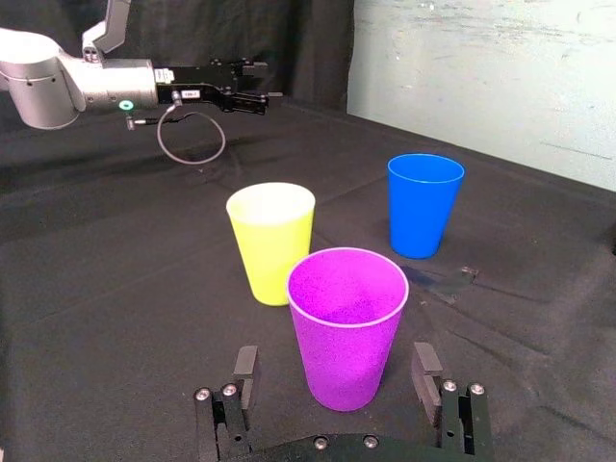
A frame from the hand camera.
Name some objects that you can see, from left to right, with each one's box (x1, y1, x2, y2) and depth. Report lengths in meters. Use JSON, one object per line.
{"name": "yellow plastic cup", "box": [226, 183, 316, 306], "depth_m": 0.246}
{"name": "purple plastic cup", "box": [287, 247, 409, 411], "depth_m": 0.241}
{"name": "blue plastic cup", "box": [388, 154, 465, 259], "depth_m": 0.301}

